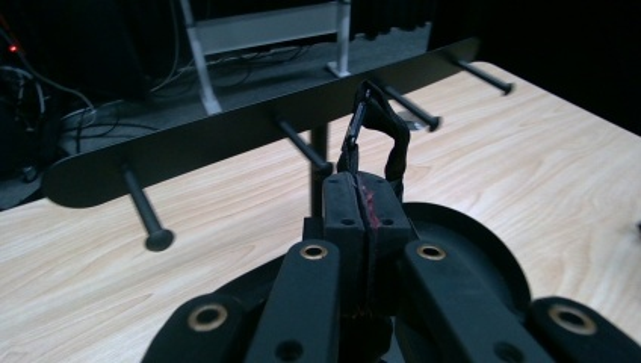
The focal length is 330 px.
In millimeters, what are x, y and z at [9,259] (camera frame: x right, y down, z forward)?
(-295, 74, 310)

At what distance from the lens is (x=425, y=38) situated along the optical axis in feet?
7.378

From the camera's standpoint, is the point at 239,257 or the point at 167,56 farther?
the point at 167,56

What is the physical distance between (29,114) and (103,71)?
12.74 inches

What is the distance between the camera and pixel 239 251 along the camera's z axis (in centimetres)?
31.9

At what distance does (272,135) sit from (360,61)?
1992mm

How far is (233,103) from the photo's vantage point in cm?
162.8

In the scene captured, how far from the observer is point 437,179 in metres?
0.390

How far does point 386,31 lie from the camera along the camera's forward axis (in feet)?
7.387

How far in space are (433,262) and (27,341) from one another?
0.338 m

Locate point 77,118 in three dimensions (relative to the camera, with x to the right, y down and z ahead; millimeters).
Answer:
(-1131, -294, 1515)

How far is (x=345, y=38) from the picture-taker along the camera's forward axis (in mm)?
1704

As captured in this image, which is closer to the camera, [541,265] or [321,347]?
[321,347]

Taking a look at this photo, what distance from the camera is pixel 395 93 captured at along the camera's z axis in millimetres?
174

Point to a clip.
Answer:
(399, 150)

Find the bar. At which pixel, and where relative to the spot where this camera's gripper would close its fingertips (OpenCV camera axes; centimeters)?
[227, 132], offset (-4.9, -2.9, 2.7)

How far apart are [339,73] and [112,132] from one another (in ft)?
3.803

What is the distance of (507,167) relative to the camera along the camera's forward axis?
1.325 feet

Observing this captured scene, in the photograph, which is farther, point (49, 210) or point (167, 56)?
point (167, 56)
